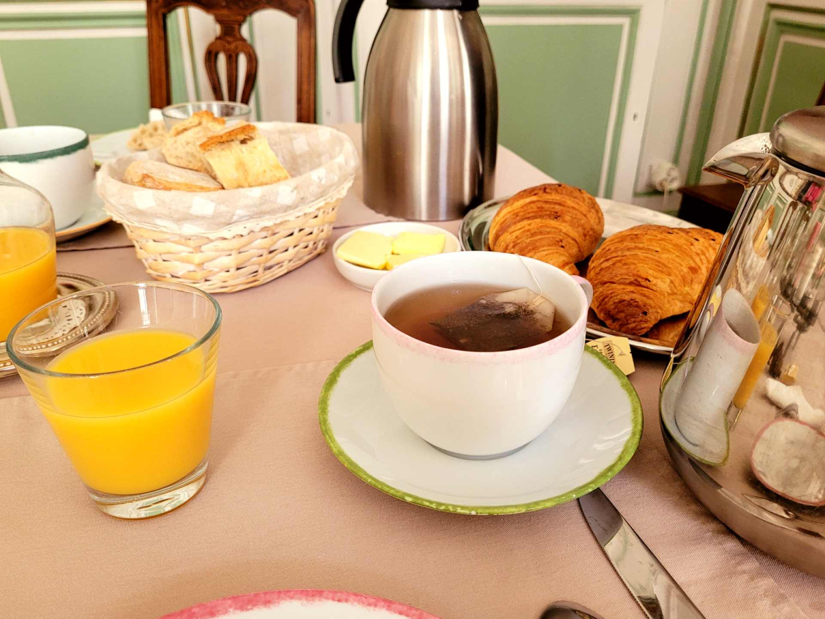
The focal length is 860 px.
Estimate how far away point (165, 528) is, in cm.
38.0
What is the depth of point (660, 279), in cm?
50.7
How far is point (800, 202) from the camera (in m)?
0.336
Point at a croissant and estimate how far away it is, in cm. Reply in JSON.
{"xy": [650, 275], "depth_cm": 51.0}
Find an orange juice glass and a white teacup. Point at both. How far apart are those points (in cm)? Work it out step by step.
Orange juice glass: pixel (129, 392), depth ≈ 37.2 cm
White teacup: pixel (479, 379), depth ≈ 36.4 cm
Gap across the image ≈ 15.1 cm
Depth gap = 37.2 - 36.4 = 0.8 cm
Distance = √(gap across the image² + depth gap²) = √(15.1² + 0.8²) = 15.1 cm
